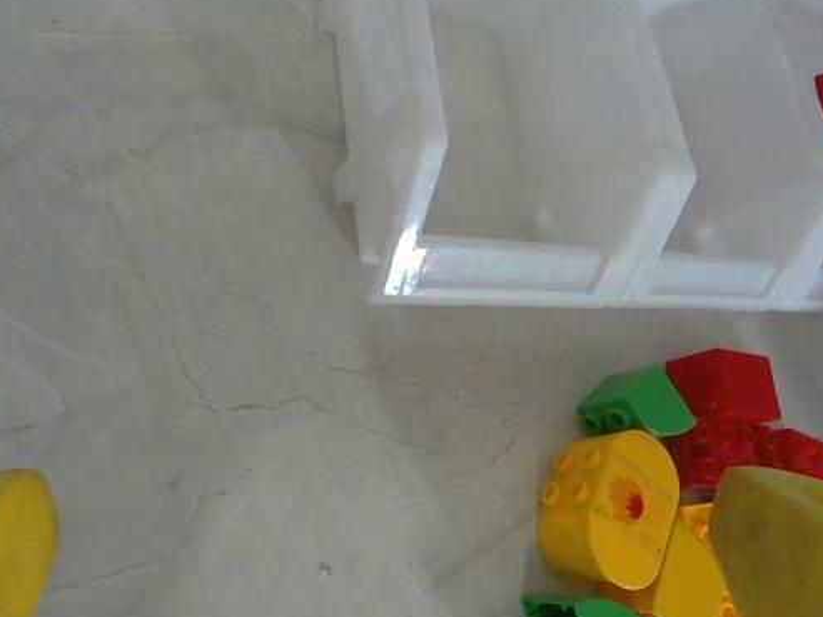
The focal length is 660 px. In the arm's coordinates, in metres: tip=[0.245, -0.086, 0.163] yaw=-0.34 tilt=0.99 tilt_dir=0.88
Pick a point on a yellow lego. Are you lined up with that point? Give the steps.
Yellow lego: at (611, 506)
Where the gripper would land if it went straight down: (171, 543)
Offset right in the image ≈ 0.160 m
Offset up in the image ≈ 0.013 m
Image right, in the arm's axes = (cos(yaw), sin(yaw)) = (cos(-0.34), sin(-0.34)) = (0.943, -0.333)
Image up, in the arm's axes = (-sin(yaw), cos(yaw)) = (0.333, 0.943)
Move = offset right · image right + offset up · image up = 0.160 · (0.943, -0.333) + 0.013 · (0.333, 0.943) = (0.155, -0.041) m
Target = tip + move = (0.245, -0.086) + (0.155, -0.041) = (0.400, -0.127) m
Length of the move = √(0.155² + (-0.041)²) = 0.160 m
Lined up (within 0.02 m)? 0.160 ≥ 0.02, so no
